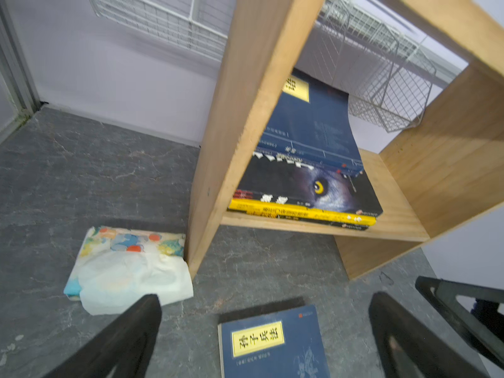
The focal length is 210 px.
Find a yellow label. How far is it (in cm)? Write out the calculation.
Location: (260, 337)
Opposite edges: (232, 344), (283, 333)
Span in pixels = √((283 - 232)² + (344 - 333)²) = 52 px
Actual span ≈ 8.9 cm
Depth = focal length · actual span / span in pixels = 210 · 8.9 / 52 = 35.9 cm
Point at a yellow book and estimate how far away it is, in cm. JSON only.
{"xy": [251, 206], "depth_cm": 22.7}
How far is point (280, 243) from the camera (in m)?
0.501
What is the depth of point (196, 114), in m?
0.545
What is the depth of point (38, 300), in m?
0.292
